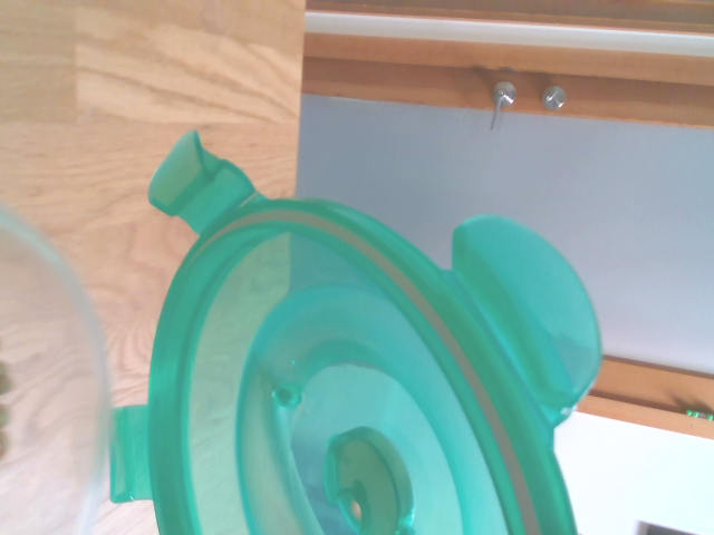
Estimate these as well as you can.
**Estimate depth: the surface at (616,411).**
5.3 feet.

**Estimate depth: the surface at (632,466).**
5.3 feet.

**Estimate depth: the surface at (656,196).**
5.4 feet.

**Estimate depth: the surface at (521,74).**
5.7 feet.

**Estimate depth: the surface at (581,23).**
4.8 feet.

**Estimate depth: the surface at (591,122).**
5.5 feet.

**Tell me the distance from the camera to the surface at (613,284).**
5.6 feet.

